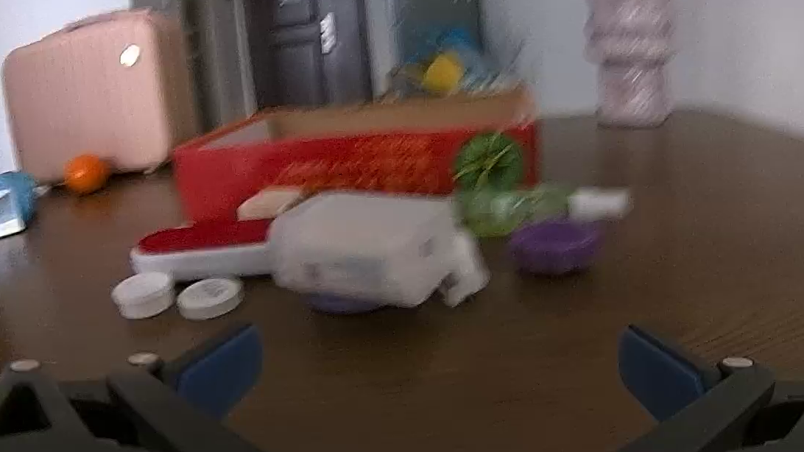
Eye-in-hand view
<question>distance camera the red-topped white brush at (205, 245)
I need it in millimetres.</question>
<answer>344</answer>
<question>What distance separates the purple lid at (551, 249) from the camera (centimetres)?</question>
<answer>31.0</answer>
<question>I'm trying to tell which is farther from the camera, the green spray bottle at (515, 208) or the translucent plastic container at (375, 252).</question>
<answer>green spray bottle</answer>
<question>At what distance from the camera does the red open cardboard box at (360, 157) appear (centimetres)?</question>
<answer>44.5</answer>
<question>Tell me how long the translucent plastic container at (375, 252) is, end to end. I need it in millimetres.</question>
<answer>119</answer>
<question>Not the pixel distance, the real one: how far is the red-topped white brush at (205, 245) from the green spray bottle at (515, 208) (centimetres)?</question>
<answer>21.4</answer>
